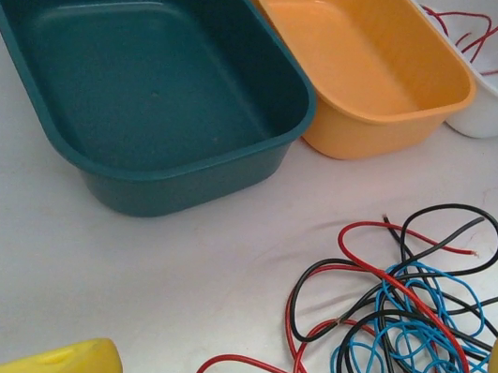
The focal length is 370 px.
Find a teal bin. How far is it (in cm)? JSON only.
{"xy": [177, 102], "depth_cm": 29.6}
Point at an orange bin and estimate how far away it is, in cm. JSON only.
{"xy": [387, 79], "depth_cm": 38.8}
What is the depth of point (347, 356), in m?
0.23
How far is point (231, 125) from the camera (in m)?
0.30
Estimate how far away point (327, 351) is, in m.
0.23
